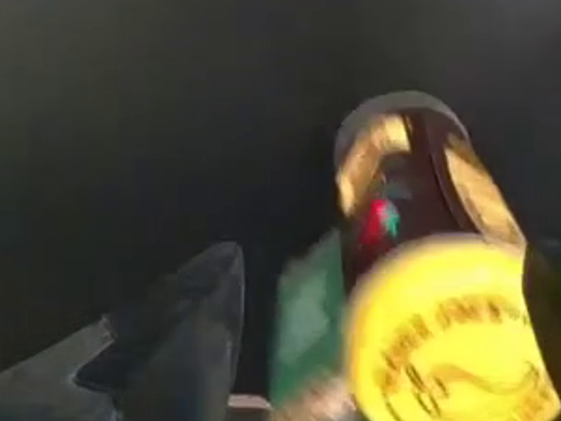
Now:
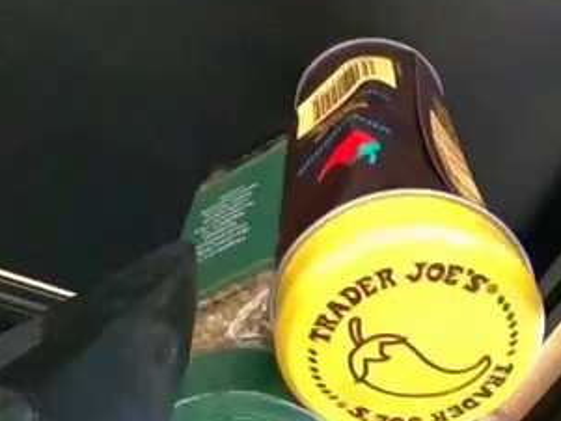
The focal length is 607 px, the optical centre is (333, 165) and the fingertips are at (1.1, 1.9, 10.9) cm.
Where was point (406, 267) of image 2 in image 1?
[436, 316]
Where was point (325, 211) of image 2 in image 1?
[364, 270]
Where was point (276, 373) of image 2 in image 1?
out of view
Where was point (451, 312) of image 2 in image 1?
[487, 341]
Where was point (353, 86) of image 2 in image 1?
[373, 151]
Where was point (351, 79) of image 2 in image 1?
[370, 144]
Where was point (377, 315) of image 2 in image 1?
[426, 357]
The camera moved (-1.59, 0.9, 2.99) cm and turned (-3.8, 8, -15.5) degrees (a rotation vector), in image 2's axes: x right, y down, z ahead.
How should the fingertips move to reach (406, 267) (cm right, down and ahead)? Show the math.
Same point in image 1: (436, 316)
Lens distortion: small
With the camera's turn undone = (436, 316) rotated by (3.8, -8, 15.5) degrees = (313, 283)
Shift in x = 313 − 406 = -93 px
Pixels from centre = 313 − 333 = -20 px
Depth = (focal length × move right − pixels from centre × move ahead) ÷ shift = (607 × (-1.59) − (-20) × 2.99) ÷ (-93) = (-965.13 − (-59.8)) ÷ (-93) = -905.33 ÷ (-93) = 9.7 cm
Right of the camera = (x − centre x) × depth ÷ focal length = (406 − 333) × 9.7 ÷ 607 = 1.2 cm
Down from the camera = (y − centre y) × depth ÷ focal length = (267 − 165) × 9.7 ÷ 607 = 1.6 cm
From the fingertips = (right, down, depth) − fingertips = (1.2, 1.6, 9.7) − (1.1, 1.9, 10.9) = (0.1, -0.3, -1.2) cm
If I closed now, would that point be between the fingertips? yes
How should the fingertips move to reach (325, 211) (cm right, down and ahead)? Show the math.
Same point in image 1: (364, 270)
Lens distortion: small
With the camera's turn undone = (364, 270) rotated by (3.8, -8, 15.5) degrees = (256, 223)
Shift in x = 256 − 325 = -69 px
Pixels from centre = 256 − 333 = -77 px
Depth = (focal length × move right − pixels from centre × move ahead) ÷ shift = (607 × (-1.59) − (-77) × 2.99) ÷ (-69) = (-965.13 − (-230.23)) ÷ (-69) = -734.9 ÷ (-69) = 10.7 cm
Right of the camera = (x − centre x) × depth ÷ focal length = (325 − 333) × 10.7 ÷ 607 = -0.1 cm
Down from the camera = (y − centre y) × depth ÷ focal length = (211 − 165) × 10.7 ÷ 607 = 0.8 cm
From the fingertips = (right, down, depth) − fingertips = (-0.1, 0.8, 10.7) − (1.1, 1.9, 10.9) = (-1.2, -1.1, -0.2) cm
If I closed now, would that point be between the fingertips? maybe
